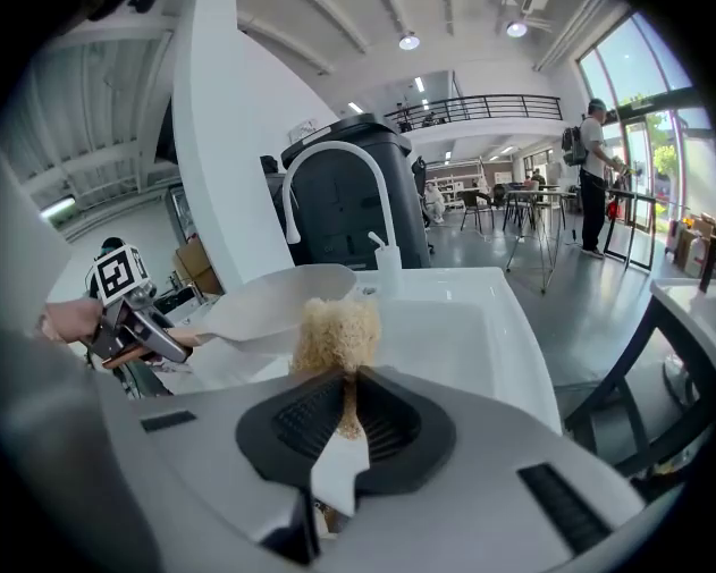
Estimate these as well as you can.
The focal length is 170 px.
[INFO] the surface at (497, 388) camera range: 15.5 cm
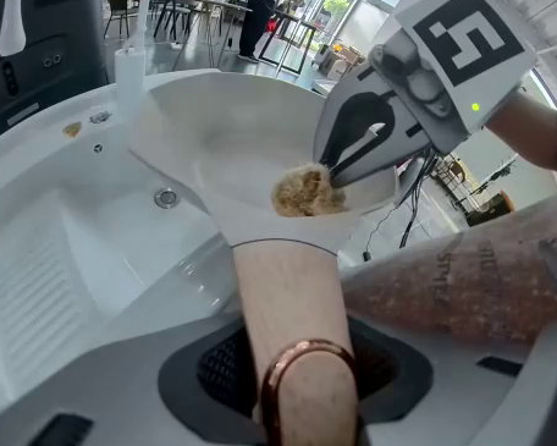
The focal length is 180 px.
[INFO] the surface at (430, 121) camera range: 10.0 cm
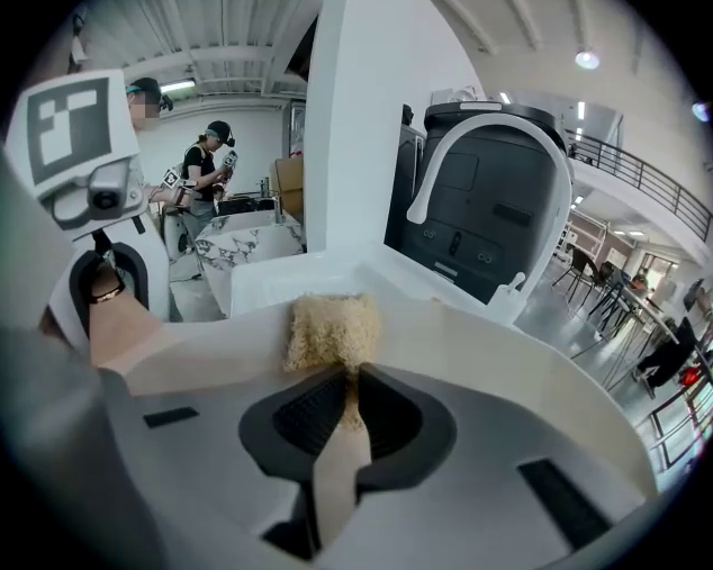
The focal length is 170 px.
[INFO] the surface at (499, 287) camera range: 23.5 cm
